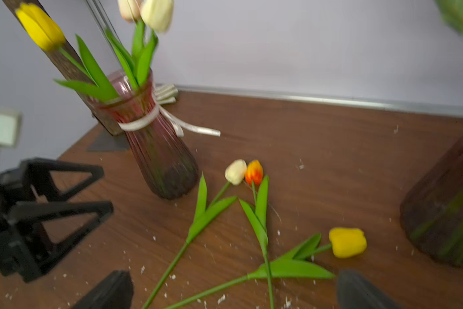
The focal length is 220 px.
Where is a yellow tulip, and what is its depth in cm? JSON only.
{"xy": [45, 33], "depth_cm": 28.7}
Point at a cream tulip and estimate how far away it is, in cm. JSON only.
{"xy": [158, 5], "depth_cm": 24.9}
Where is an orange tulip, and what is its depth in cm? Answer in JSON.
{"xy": [255, 170], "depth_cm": 41.2}
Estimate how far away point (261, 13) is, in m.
0.488
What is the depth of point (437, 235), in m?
0.262
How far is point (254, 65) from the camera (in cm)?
58.3
